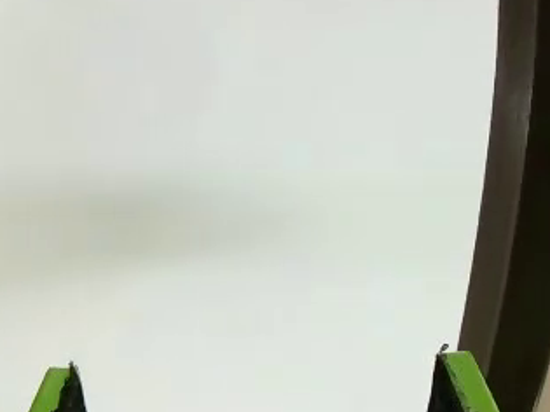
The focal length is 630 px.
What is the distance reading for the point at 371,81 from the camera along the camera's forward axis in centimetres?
23.5

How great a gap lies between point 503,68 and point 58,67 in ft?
0.60

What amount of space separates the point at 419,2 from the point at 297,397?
17.3cm

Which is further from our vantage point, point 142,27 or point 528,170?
point 528,170

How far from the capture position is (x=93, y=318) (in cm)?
21.9

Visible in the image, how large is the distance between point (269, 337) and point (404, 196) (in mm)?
80

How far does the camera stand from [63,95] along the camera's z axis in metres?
0.19

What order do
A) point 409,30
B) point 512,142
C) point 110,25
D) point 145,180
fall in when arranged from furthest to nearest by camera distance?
point 512,142 > point 409,30 > point 145,180 > point 110,25

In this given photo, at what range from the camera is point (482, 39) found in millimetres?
250

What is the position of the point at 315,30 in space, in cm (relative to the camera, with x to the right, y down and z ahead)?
(1.5, -6.3, 22.0)

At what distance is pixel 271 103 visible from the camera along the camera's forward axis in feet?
0.73

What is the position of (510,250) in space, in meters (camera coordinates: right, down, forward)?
(0.115, 0.022, 0.292)

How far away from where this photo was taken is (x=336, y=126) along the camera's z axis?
0.23 m

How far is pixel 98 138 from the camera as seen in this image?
7.90 inches

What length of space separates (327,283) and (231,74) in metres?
0.10

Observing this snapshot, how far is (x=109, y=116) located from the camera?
200mm

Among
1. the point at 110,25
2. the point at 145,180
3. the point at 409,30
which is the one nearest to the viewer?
the point at 110,25

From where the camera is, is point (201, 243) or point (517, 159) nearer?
point (201, 243)

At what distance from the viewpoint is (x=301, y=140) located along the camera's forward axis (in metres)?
0.23

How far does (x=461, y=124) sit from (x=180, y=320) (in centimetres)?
14.1

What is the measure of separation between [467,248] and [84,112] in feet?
0.59

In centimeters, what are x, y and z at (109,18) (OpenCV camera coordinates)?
(-5.3, -6.0, 19.0)

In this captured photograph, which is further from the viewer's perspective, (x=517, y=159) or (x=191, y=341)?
(x=517, y=159)
